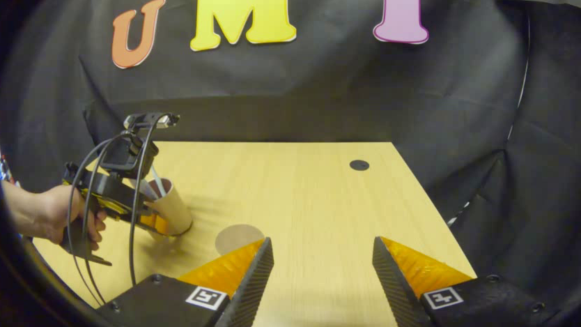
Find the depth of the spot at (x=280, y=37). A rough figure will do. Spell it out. fifty-five centimetres
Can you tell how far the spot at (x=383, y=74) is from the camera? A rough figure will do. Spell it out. fifty-five centimetres
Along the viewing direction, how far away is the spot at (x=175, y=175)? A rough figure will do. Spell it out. fifty-seven centimetres
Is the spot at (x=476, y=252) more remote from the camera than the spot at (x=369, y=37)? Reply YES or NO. YES
